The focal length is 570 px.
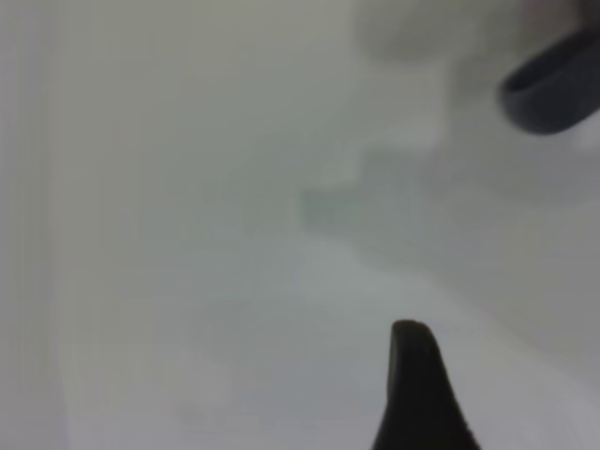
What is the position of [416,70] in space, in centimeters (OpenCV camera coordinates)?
(4.5, -6.6, 23.6)

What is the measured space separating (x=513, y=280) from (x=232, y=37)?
0.534ft

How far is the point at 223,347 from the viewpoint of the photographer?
0.310 meters

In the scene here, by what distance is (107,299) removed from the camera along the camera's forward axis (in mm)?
320

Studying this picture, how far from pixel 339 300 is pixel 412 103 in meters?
0.100

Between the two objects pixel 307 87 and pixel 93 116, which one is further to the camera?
pixel 93 116

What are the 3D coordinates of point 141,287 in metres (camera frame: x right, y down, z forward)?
(-0.089, 0.030, 0.311)

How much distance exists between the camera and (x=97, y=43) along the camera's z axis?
0.889 feet

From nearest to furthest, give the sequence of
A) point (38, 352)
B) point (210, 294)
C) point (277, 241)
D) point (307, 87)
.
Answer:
point (307, 87), point (277, 241), point (210, 294), point (38, 352)

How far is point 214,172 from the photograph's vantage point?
0.276 meters

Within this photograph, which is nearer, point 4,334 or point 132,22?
point 132,22

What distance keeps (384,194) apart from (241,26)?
96 mm

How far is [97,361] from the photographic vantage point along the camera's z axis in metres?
0.338

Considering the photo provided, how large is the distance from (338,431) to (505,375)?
0.094 metres

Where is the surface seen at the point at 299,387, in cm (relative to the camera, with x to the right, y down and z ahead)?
(-0.4, 8.3, 30.6)

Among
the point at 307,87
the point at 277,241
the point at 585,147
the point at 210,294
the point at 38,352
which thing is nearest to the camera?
the point at 585,147

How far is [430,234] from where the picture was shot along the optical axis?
0.844 ft

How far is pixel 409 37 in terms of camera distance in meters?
0.233

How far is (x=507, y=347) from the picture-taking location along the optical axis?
0.265 meters

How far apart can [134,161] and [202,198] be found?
3.9cm

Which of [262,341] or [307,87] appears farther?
[262,341]

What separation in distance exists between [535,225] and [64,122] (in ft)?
0.749

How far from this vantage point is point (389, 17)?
233mm
